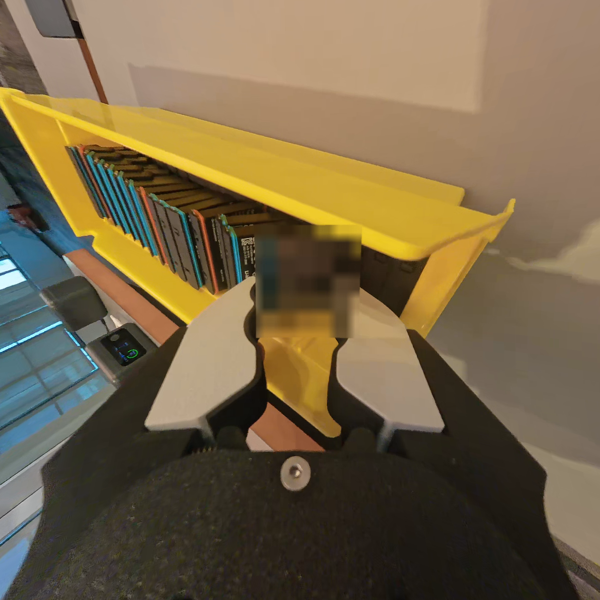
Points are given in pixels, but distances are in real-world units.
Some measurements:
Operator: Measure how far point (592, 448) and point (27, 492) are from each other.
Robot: 4543 mm
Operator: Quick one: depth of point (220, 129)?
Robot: 175 mm
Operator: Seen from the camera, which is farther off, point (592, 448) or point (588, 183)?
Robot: point (592, 448)
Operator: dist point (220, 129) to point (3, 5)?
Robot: 3020 mm
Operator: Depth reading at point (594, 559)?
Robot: 188 mm
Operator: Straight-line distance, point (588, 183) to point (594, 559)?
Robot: 277 mm
